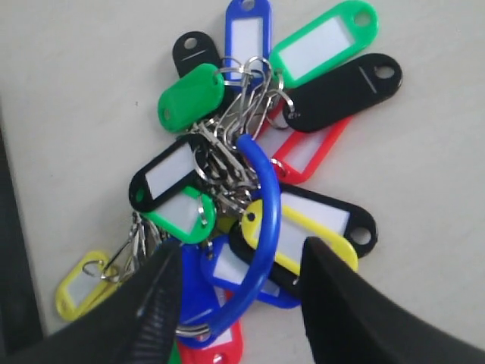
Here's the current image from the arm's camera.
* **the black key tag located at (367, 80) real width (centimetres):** 2
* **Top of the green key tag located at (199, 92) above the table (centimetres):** 2
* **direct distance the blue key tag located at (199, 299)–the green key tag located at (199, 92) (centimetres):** 9
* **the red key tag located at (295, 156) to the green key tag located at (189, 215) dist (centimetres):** 5
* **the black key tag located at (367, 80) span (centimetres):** 5
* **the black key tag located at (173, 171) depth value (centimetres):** 16
